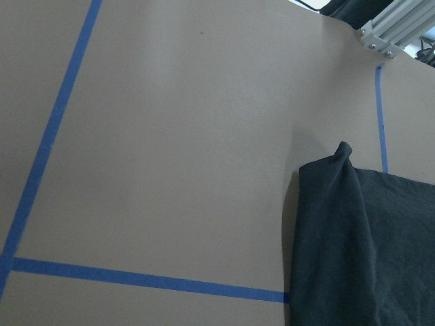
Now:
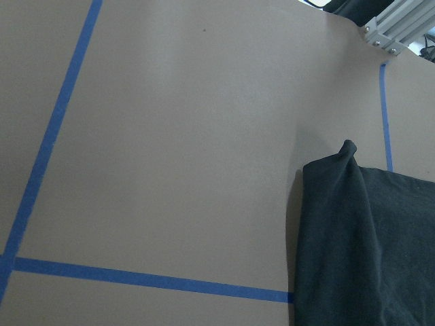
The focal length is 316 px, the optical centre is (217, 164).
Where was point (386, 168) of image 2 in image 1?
[381, 169]
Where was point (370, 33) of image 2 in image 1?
[365, 36]
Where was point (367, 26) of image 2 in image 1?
[363, 29]
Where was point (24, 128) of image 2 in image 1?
[22, 130]
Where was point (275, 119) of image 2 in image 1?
[272, 121]
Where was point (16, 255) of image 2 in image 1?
[15, 255]
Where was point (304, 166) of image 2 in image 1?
[300, 168]
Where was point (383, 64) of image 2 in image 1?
[379, 67]
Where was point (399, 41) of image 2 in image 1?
[395, 43]
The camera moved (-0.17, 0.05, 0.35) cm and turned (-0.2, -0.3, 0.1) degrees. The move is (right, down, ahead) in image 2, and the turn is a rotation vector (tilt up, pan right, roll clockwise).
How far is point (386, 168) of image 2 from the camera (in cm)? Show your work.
Match in image 1: (381, 169)
Lens distortion: small
Corrected for the turn = (381, 169) rotated by (0.2, 0.3, -0.1) degrees = (383, 168)
Shift in x = 383 - 386 = -3 px, too small to triangulate
Depth: about 41.5 cm
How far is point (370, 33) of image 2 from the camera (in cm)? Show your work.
Match in image 1: (365, 36)
Lens distortion: small
Corrected for the turn = (365, 36) rotated by (0.2, 0.3, -0.1) degrees = (367, 34)
Shift in x = 367 - 370 = -3 px, too small to triangulate
Depth: about 47.4 cm
